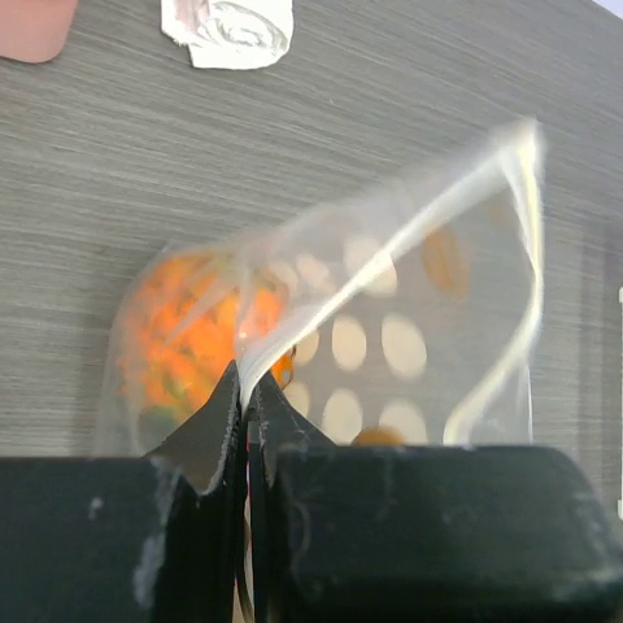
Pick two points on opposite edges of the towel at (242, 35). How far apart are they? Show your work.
Real size ≈ 9.0 cm
Edge pixels: (166, 35), (291, 35)
Size in pixels = 291 - 166 = 125 px
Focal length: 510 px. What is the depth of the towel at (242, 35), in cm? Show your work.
Distance from the camera = focal length · real size / size in pixels = 510 · 9.0 / 125 = 36.7 cm
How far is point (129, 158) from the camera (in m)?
0.345
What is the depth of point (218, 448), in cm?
8.8
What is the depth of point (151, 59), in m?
0.360
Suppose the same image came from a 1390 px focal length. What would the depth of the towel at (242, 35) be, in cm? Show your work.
Distance from the camera = focal length · real size / size in pixels = 1390 · 9.0 / 125 = 100.1 cm
